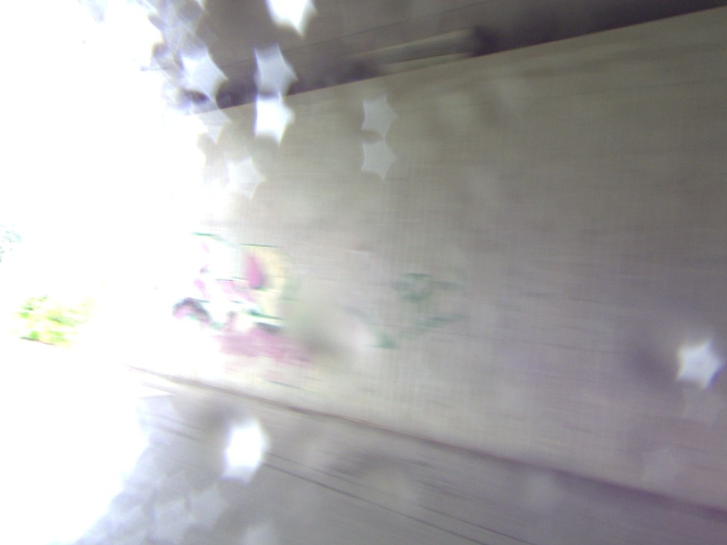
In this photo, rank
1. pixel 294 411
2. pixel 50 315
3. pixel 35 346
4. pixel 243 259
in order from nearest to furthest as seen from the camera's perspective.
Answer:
pixel 294 411 → pixel 243 259 → pixel 35 346 → pixel 50 315

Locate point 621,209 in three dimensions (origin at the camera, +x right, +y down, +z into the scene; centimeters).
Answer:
(243, -58, 556)

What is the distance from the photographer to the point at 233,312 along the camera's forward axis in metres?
8.49

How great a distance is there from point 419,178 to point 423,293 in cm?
126

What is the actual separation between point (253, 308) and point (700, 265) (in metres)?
5.51

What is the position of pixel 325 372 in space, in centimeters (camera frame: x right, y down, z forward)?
(-47, 119, 743)

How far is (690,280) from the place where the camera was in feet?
16.9

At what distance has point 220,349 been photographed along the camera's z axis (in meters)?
8.54

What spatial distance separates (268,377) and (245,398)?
1.27 ft

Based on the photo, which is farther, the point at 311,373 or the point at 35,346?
the point at 35,346

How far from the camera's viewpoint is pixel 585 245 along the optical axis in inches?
225

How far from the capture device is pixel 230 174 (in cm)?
880

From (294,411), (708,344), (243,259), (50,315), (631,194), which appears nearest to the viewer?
(708,344)

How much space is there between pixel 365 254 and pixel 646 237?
316cm

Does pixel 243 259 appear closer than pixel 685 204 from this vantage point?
No

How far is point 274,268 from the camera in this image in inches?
319

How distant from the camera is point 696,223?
5.17 metres

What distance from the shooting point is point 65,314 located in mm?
12775

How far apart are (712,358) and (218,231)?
6.51m

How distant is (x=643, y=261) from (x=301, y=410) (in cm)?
428

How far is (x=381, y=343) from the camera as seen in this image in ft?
22.9

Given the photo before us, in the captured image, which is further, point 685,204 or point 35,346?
point 35,346

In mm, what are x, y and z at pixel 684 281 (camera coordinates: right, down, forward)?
(2872, 76, 5181)
